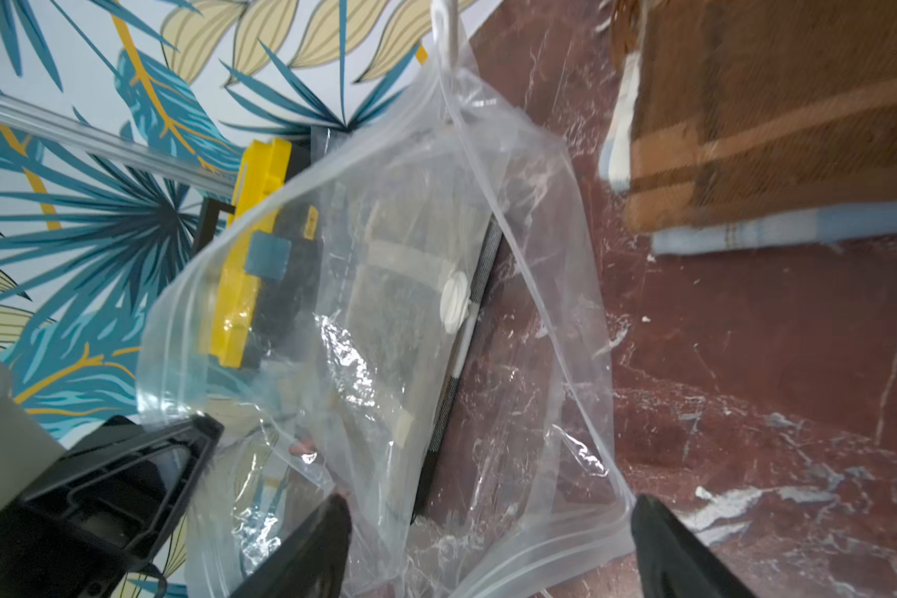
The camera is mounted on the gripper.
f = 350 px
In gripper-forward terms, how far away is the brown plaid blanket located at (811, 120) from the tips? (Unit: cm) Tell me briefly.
10.5 centimeters along the approach axis.
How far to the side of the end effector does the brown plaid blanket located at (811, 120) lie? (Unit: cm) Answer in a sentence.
I'd say 13.5 centimeters to the right.
